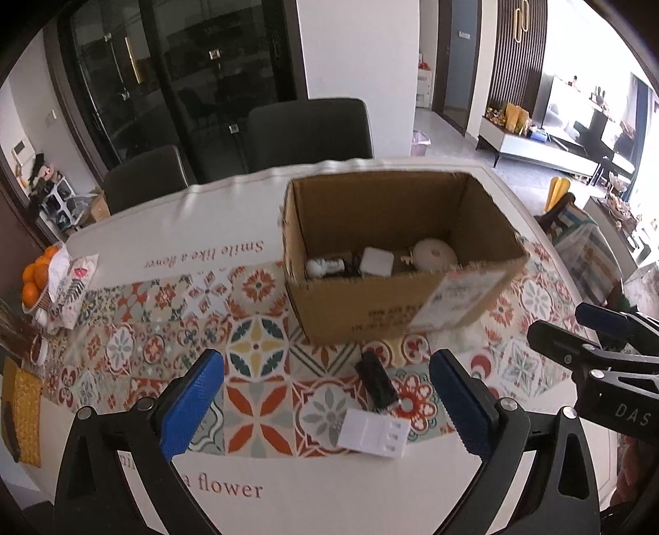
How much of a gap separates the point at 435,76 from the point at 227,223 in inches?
138.99

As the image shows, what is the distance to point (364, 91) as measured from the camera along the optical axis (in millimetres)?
1050

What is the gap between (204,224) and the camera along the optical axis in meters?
0.477

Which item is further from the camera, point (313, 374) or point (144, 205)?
point (144, 205)

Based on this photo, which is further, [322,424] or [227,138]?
[227,138]

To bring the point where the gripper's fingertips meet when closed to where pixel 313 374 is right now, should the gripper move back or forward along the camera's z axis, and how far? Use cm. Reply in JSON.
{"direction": "forward", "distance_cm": 16.7}

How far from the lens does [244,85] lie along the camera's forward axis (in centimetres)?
102.6

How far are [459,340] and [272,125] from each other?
2.358 ft

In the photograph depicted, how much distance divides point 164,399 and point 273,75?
148.2 centimetres

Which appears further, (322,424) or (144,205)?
(144,205)

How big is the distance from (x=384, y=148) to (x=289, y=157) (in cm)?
91.3

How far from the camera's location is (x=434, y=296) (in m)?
0.222

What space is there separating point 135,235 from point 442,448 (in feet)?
2.420

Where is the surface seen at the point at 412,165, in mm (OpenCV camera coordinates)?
(209, -279, 545)

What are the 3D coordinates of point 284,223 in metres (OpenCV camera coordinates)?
(-0.039, -0.052, 0.227)

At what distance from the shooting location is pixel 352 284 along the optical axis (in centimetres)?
19.2

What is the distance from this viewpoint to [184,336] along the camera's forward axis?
0.335 metres

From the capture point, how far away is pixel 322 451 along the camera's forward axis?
242 mm

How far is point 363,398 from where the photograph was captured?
275mm

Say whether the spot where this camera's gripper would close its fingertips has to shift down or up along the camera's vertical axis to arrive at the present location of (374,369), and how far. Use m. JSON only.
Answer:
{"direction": "down", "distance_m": 0.065}

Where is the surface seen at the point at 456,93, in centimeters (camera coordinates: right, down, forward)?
(174.6, -252.3, 238.9)

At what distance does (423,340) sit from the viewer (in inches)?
12.15

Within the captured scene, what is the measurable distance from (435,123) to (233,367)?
3.260 metres

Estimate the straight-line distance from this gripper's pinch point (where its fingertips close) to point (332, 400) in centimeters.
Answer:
18.2

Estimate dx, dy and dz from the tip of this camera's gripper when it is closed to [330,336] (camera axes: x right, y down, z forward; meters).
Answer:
(0.005, 0.031, 0.156)

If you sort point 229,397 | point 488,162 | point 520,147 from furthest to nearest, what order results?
point 488,162, point 520,147, point 229,397

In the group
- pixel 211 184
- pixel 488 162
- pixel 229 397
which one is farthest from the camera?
pixel 488 162
